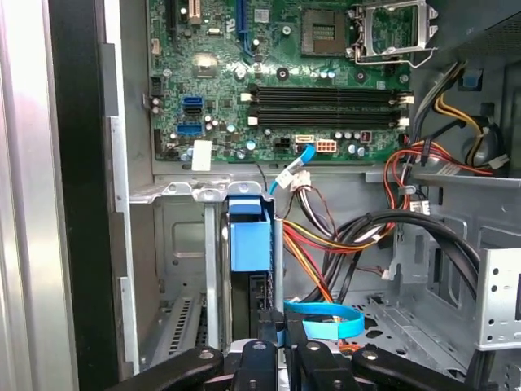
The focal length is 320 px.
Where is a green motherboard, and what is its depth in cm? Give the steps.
Position in the image: (226, 57)
Endpoints: (151, 81), (408, 81)
Apparent size = 408 - 151 = 257 px
Physical size ~ 24.3 cm
Distance from the camera = focal length * physical size / apparent size = 320 * 24.3 / 257 = 30.3 cm
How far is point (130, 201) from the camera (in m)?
0.16
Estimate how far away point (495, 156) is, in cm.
33.3
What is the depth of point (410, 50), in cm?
28.8
